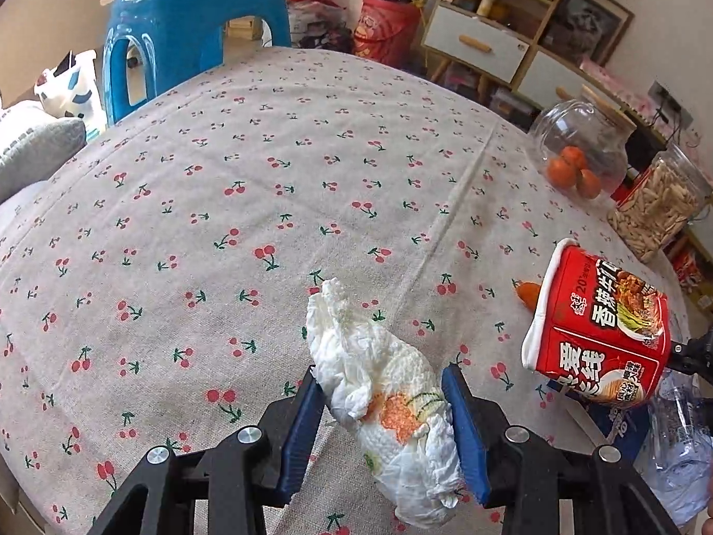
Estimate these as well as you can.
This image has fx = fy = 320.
Given the shelf cabinet and the small orange scrap, the farther one from the lens is the shelf cabinet.
The real width of the crumpled white tissue is roughly 0.035 meters.
The segment joining the small orange scrap located at (528, 292) and the cup located at (598, 326) has a length of 0.067 meters.
Going straight from the shelf cabinet located at (494, 40) to the cherry-print tablecloth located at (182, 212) covers 1.197 meters.
